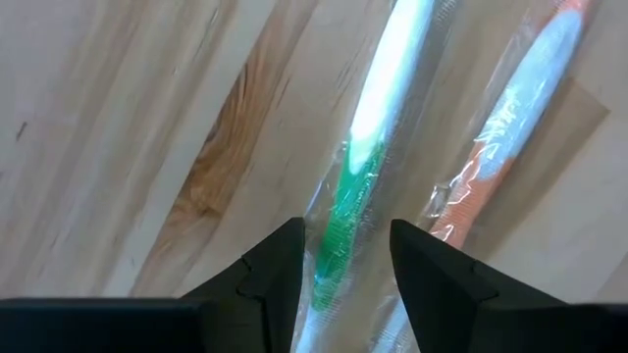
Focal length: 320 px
### If a crop box centered on the wrapped orange toothbrush at pixel (x=510, y=127) were slid until it was centered on the wrapped green toothbrush at pixel (x=368, y=147), would it slide right or left?
left

### Which direction should a lid resting on the wrapped green toothbrush at pixel (x=368, y=147) be shifted in the image to cover the wrapped orange toothbrush at pixel (x=510, y=127) instead, right or left?
right

